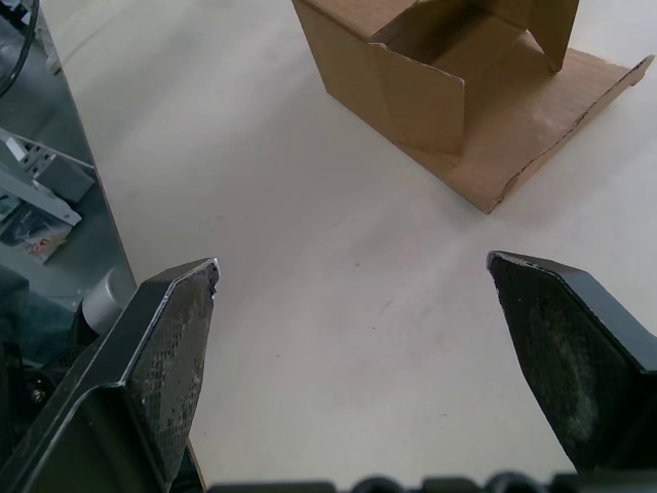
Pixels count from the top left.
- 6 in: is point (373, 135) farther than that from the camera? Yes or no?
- Yes.
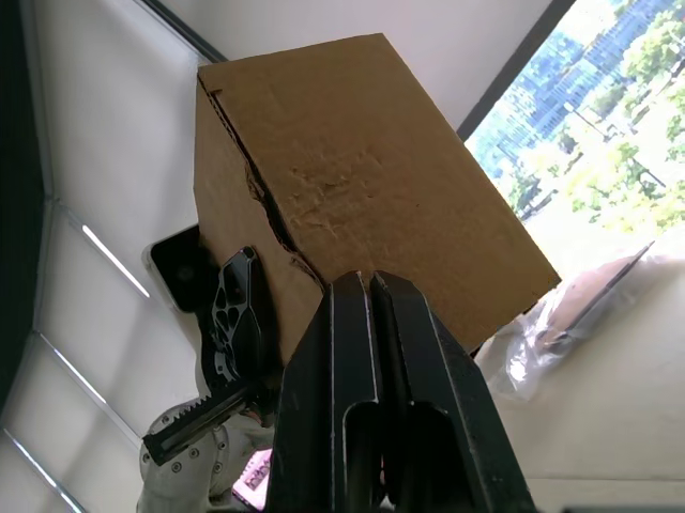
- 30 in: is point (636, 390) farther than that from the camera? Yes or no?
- No.
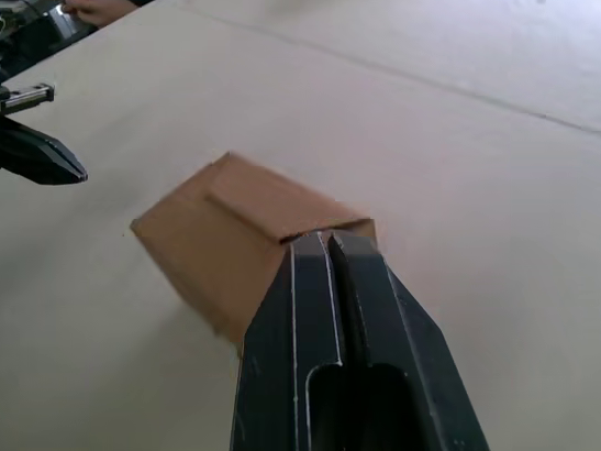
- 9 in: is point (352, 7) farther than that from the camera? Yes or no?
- Yes.
